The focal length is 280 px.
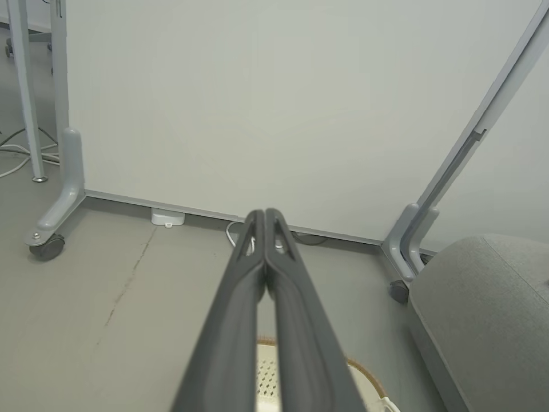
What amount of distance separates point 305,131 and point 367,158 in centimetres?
19.2

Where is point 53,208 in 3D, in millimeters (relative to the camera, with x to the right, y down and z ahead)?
(-522, 6, 648)

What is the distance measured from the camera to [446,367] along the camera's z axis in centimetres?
55.0

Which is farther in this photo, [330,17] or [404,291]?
[404,291]

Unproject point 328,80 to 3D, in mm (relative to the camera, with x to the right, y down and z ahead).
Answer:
(125, -289, 632)

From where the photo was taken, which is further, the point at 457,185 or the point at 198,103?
the point at 457,185

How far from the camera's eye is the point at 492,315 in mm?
485

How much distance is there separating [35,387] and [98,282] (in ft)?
0.722

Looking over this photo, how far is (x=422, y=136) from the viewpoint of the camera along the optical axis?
0.733 m

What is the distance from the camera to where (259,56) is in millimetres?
592

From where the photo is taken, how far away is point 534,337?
41.6 centimetres

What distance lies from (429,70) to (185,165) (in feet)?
2.089

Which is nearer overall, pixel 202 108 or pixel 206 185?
pixel 202 108

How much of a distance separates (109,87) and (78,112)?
0.100 metres

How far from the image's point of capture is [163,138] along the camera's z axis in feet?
2.216

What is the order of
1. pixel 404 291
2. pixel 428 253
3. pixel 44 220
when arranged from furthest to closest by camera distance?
pixel 428 253 → pixel 404 291 → pixel 44 220

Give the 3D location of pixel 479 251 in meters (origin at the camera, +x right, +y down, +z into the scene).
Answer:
(0.419, 0.093, 0.564)

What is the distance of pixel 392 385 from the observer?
0.613 meters

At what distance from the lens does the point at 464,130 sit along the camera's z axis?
73.4cm

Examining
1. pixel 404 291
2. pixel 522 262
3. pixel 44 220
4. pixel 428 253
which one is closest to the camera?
pixel 522 262

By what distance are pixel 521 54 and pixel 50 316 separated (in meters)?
1.187

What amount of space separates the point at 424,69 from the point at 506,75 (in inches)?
8.82

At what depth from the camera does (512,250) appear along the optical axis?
1.756 ft
